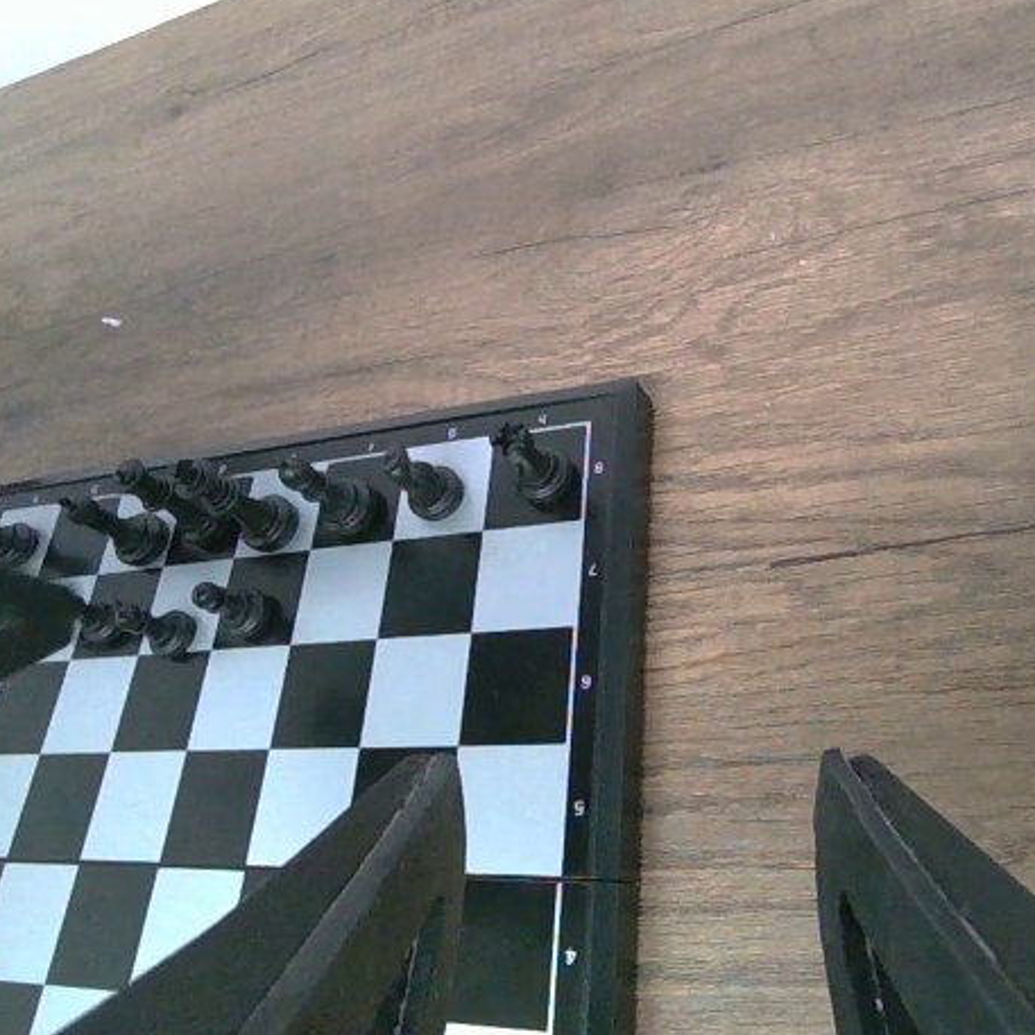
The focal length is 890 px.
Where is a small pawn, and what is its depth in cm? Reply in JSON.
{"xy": [247, 612], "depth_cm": 27.8}
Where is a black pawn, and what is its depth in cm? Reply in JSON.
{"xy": [433, 488], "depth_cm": 26.4}
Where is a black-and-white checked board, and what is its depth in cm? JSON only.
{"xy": [96, 805], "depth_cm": 27.2}
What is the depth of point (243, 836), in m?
0.249
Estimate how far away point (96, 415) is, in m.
0.387
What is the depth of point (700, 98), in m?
0.338
